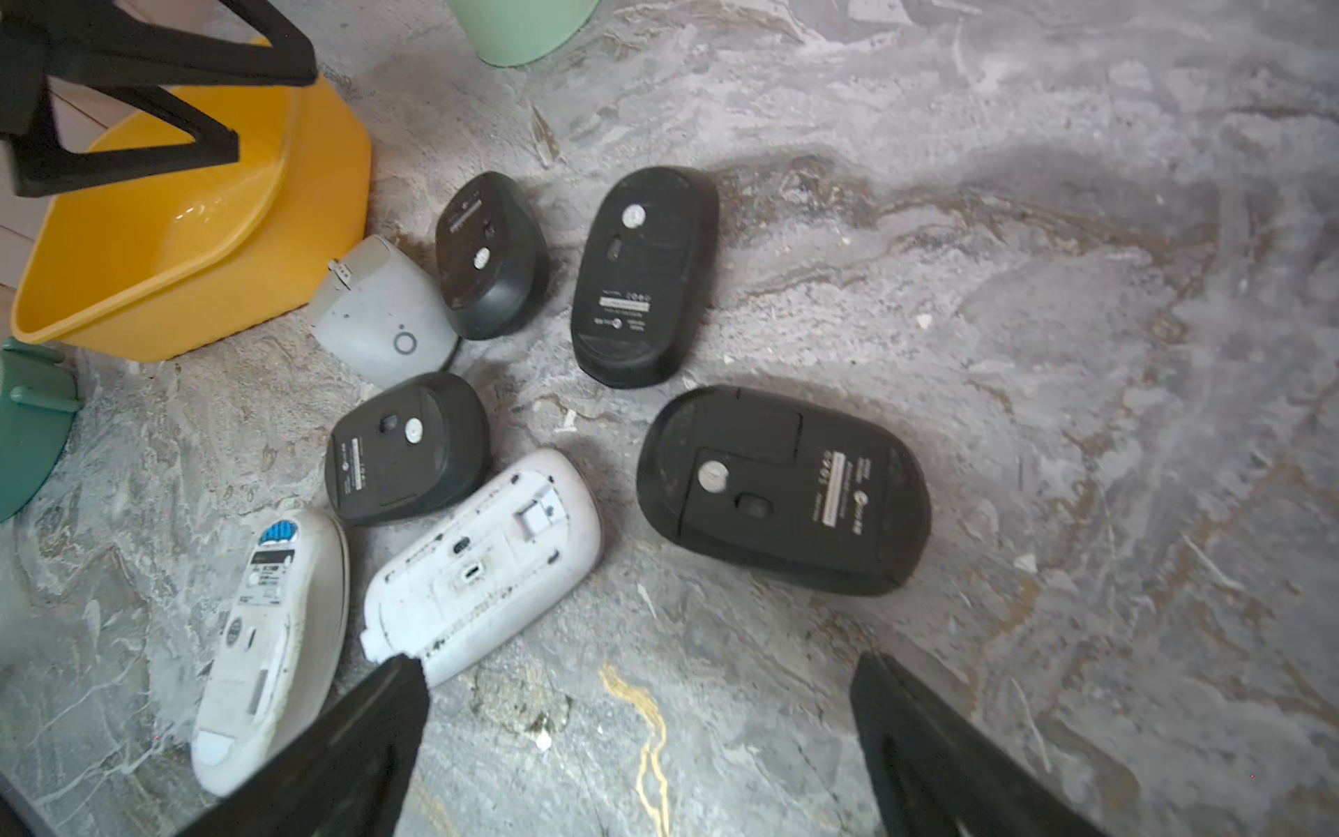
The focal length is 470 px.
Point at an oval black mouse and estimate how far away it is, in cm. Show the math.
Location: (644, 280)
Edge pixels: (622, 387), (667, 166)
Size in the image = √((667 - 622)² + (387 - 166)²) = 226 px
Actual size ≈ 9.2 cm
Depth = focal length × actual size / size in the image = 470 × 9.2 / 226 = 19.1 cm
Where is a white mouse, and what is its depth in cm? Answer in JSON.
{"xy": [272, 672], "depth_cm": 19.0}
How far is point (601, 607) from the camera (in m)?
0.195
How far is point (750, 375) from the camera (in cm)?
20.2
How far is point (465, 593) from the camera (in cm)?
18.7
